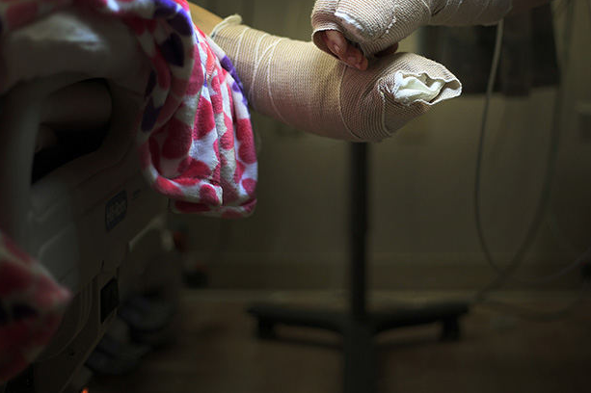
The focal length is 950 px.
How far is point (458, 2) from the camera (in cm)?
104.9
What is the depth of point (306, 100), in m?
1.037
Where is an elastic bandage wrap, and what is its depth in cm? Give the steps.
Pixel: (332, 85)
Opposite edges: (212, 39), (457, 94)
Span in pixels = sqrt((457 - 212)^2 + (94 - 39)^2) = 251 px
True span: about 27.0 cm
Depth = focal length * true span / span in pixels = 950 * 27.0 / 251 = 102.2 cm
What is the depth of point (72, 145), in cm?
93.7
